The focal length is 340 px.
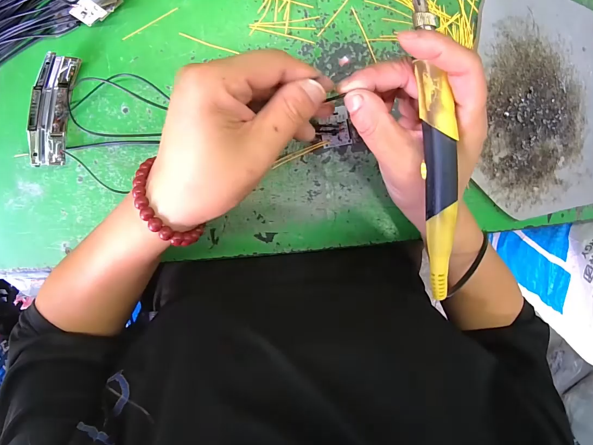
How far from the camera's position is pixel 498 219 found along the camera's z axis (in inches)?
12.30

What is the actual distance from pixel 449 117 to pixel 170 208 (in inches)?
5.99

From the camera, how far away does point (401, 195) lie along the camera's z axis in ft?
0.63

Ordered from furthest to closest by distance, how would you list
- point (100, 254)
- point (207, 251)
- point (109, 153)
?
point (207, 251), point (109, 153), point (100, 254)

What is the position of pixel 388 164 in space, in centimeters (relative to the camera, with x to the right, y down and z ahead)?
(5.1, -3.2, 17.8)

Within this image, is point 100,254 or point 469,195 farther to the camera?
point 469,195

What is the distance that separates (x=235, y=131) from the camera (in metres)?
0.15

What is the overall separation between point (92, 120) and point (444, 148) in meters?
0.27

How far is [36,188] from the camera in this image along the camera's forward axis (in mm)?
248

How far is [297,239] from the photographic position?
29.6 centimetres

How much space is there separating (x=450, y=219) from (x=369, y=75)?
8.8 cm

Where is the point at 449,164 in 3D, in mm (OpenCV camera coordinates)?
(81, -31, 160)

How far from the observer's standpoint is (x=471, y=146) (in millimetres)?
161

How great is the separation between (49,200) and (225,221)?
176 mm

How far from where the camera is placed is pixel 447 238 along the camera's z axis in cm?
16.8

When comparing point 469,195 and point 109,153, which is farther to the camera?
point 469,195

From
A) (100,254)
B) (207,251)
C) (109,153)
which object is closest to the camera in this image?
(100,254)

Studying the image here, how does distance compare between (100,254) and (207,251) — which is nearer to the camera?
(100,254)

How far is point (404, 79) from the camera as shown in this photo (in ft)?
0.54

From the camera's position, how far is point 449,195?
0.16 meters

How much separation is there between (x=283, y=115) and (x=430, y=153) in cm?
7.8

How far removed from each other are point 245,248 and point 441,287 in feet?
0.57

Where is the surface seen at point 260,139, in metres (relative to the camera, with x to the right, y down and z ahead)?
(-0.017, -0.041, 0.160)
